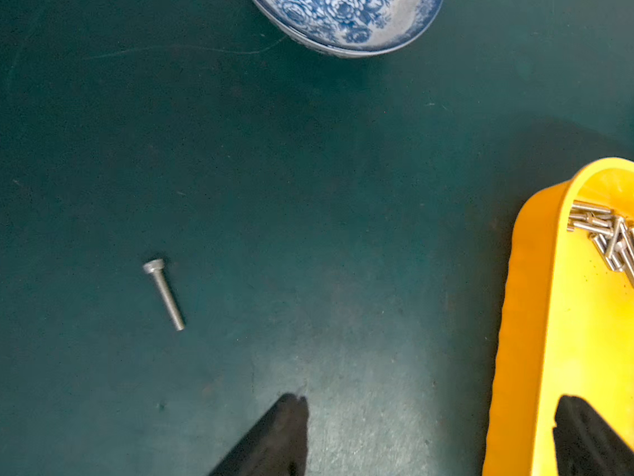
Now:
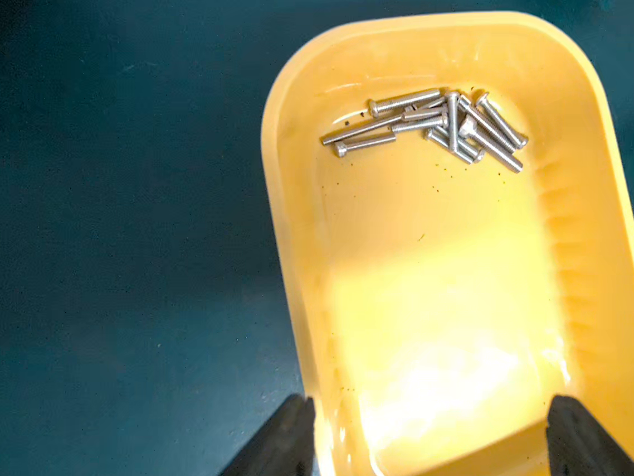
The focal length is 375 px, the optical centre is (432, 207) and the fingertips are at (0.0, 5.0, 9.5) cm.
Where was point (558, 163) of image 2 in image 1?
out of view
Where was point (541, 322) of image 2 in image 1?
[621, 413]
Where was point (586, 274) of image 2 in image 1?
out of view
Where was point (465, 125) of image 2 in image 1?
[619, 243]
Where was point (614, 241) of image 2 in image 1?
out of view
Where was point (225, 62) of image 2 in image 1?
[488, 128]
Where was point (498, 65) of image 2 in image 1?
out of view
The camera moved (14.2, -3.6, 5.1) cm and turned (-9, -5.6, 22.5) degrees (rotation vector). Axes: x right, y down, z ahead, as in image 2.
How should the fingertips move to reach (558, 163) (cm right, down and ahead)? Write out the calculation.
Match in image 1: out of view, so can't triangulate
Estimated depth ~ 21.9 cm
Right of the camera ~ 7.3 cm
Down from the camera ~ -2.4 cm
Offset = (right, down, depth) - fingertips = (7.3, -2.4, 21.9) - (0.0, 5.0, 9.5) = (7.3, -7.4, 12.4) cm
Is that point where the fingertips would close? no
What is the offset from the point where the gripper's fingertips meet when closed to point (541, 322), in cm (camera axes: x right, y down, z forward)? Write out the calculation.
Match in image 1: (621, 413)
Lens distortion: small
With the camera's turn undone = (621, 413) rotated by (9, 5.6, -22.5) degrees = (712, 261)
Shift in x = 712 - 541 = 171 px
Pixels from centre = 712 - 432 = 280 px
Depth = (focal length * move right - pixels from centre * move ahead) / shift = (375 * 14.2 - 280 * 5.1) / 171 = (5325 - 1428) / 171 = 3897 / 171 = 22.8 cm
Right of the camera ~ 6.6 cm
Down from the camera ~ 6.5 cm
Offset = (right, down, depth) - fingertips = (6.6, 6.5, 22.8) - (0.0, 5.0, 9.5) = (6.6, 1.5, 13.3) cm
Is that point where the fingertips would close? no
